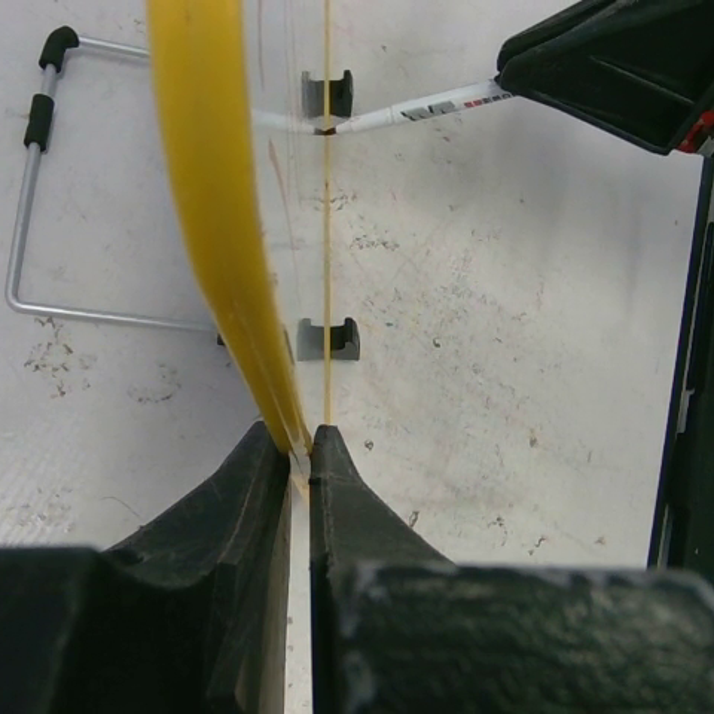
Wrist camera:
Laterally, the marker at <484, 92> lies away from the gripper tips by 3.0 in right.
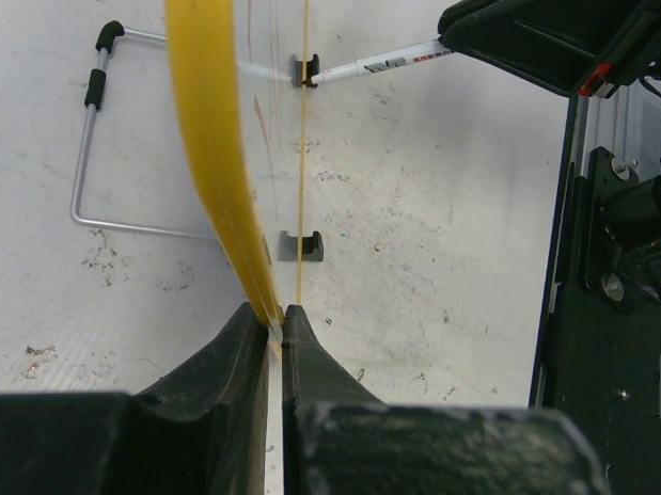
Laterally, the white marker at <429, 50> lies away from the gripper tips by 3.4 in right.
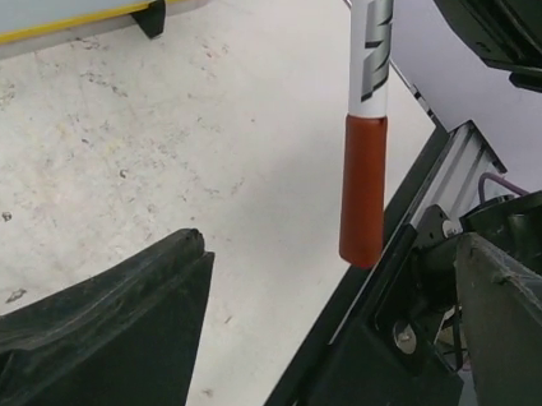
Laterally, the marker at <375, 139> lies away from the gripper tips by 0.5 in right.
